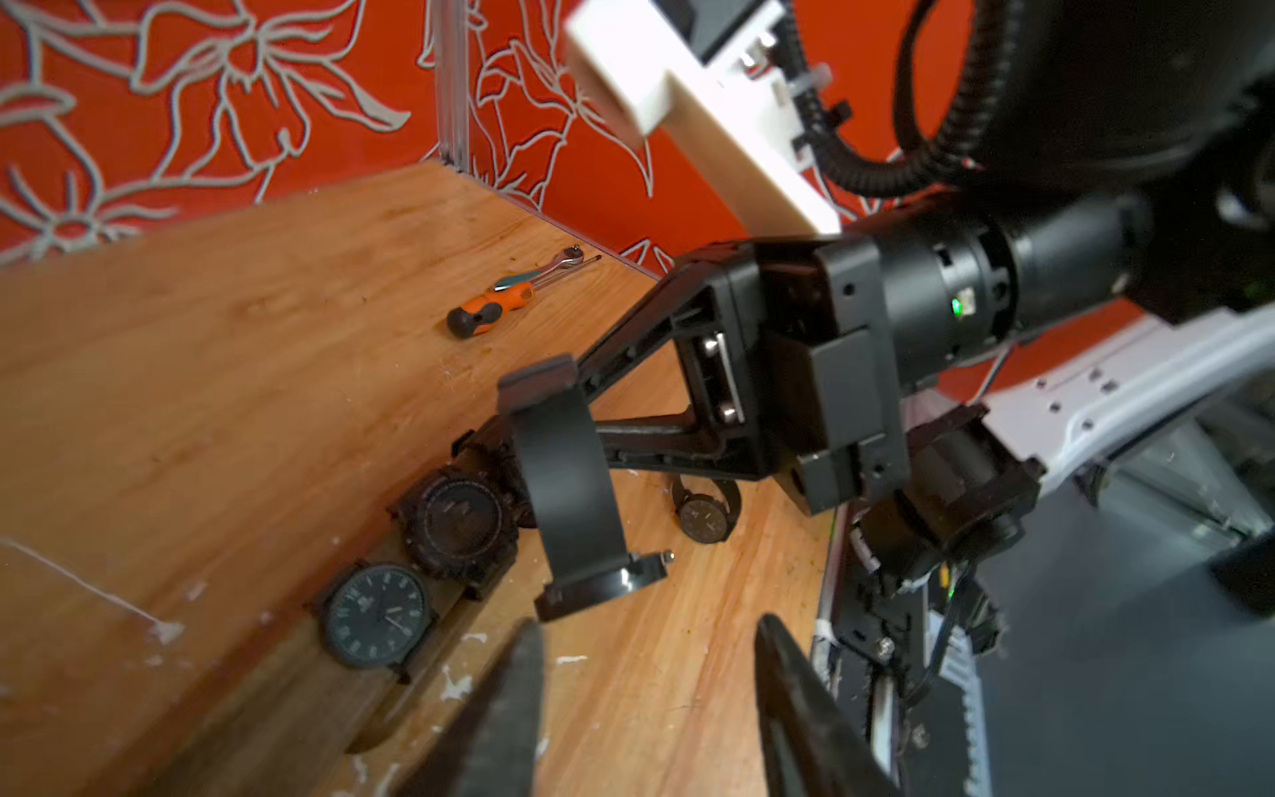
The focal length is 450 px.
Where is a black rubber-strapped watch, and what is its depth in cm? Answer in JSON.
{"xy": [710, 519], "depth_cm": 33.9}
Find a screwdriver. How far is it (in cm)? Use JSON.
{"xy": [471, 319], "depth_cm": 37.5}
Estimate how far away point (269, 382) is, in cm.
30.3
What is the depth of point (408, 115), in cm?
55.3
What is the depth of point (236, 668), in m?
0.212
